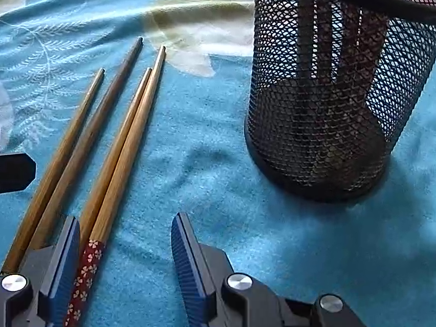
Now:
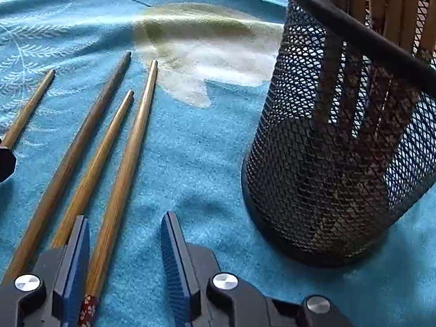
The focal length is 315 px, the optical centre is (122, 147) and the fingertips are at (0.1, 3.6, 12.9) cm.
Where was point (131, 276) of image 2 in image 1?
[150, 217]
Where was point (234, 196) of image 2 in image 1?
[238, 145]
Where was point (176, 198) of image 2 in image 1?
[187, 150]
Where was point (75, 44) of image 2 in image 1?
[93, 36]
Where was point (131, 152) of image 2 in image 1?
[142, 118]
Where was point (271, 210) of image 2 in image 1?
[272, 153]
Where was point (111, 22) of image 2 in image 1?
[123, 15]
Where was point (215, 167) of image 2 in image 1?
[220, 123]
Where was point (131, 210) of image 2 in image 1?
[147, 162]
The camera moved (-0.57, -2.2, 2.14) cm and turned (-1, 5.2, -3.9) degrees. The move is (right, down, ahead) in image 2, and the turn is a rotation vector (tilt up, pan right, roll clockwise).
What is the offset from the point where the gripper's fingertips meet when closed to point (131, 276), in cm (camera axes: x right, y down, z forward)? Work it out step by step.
In image 1: (150, 217)
Lens distortion: too large to triangulate
Depth by eye ≈ 11.7 cm
Right of the camera ≈ 0.4 cm
Down from the camera ≈ 5.1 cm
From the fingertips = (right, down, depth) - fingertips = (0.4, 5.1, 11.7) - (0.1, 3.6, 12.9) = (0.3, 1.5, -1.2) cm
Is that point where the fingertips would close? maybe
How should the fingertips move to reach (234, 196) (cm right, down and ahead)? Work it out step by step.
In image 1: (238, 145)
Lens distortion: small
Without the rotation = (238, 145) rotated by (1, -5.2, 3.9) degrees = (207, 146)
Disparity in y = 146 - 196 = -50 px
Pixels from centre = 146 - 147 = -1 px
Depth = (focal length · move down - pixels from centre · move ahead) / disparity = (315 · (-2.2) - (-1) · 2.14) / (-50) = (-693 - (-2.14)) / (-50) = -690.86 / (-50) = 13.8 cm
Right of the camera ≈ 5.2 cm
Down from the camera ≈ 2.2 cm
From the fingertips = (right, down, depth) - fingertips = (5.2, 2.2, 13.8) - (0.1, 3.6, 12.9) = (5.1, -1.4, 0.9) cm
Is that point where the fingertips would close? no
